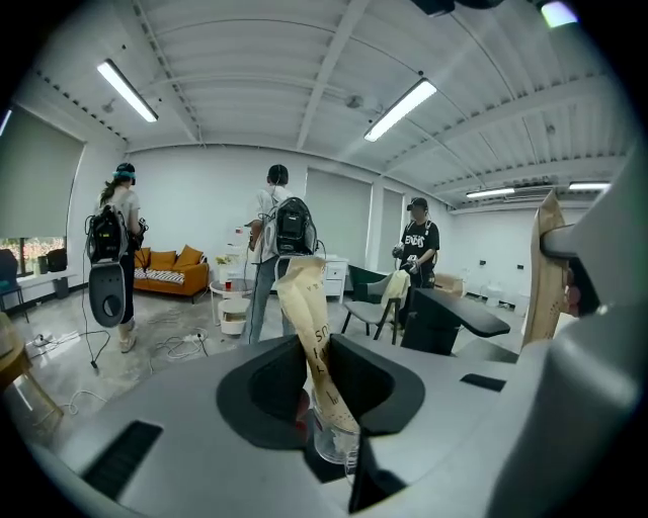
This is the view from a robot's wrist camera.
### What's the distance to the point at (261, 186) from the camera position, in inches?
About 96.7 in.

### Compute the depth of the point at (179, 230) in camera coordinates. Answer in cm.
It's roughly 210.5 cm from the lens.

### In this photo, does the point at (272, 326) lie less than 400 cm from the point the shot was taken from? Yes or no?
yes

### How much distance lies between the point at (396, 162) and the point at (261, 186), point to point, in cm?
Straight line: 263.2 cm.

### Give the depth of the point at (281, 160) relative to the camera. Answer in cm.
248.8 cm, roughly.

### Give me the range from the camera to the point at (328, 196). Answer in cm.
294.8 cm, roughly.

